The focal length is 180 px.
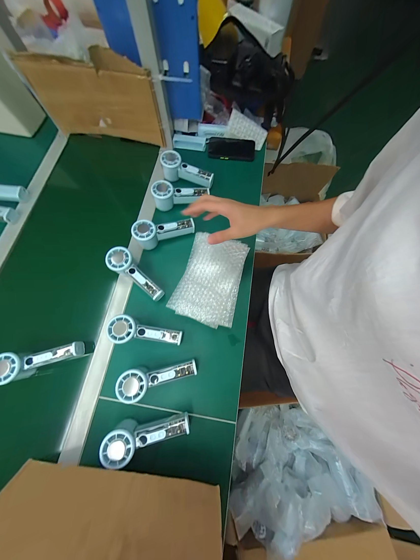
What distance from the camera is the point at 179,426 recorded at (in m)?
0.35

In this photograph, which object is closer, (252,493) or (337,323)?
(337,323)

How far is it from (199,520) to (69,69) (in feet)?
2.94

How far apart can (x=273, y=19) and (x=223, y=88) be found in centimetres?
35.8

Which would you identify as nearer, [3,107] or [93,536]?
[93,536]

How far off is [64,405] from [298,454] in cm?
76.2

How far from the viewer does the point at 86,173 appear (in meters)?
0.75

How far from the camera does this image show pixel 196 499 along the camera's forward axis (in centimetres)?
28.0

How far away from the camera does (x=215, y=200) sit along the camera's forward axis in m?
0.35

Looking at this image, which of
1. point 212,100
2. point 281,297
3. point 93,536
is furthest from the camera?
point 212,100

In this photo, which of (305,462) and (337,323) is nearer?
(337,323)

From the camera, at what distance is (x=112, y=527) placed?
0.791 ft

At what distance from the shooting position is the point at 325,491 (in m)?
0.59

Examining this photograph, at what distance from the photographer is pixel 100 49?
38.5 centimetres

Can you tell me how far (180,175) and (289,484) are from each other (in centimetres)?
102.3

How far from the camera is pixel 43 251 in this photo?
3.088 feet

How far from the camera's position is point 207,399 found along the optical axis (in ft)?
1.31

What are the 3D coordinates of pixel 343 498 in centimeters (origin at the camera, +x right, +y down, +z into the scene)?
(42.4, 69.4, 58.5)

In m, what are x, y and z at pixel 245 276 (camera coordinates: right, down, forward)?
(0.094, -0.008, 0.479)

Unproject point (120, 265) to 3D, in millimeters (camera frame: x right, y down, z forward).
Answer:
(-205, -33, 421)

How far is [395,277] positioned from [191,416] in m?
0.42

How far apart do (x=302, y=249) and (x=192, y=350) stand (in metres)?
0.78

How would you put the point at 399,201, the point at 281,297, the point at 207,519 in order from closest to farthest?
the point at 399,201
the point at 207,519
the point at 281,297
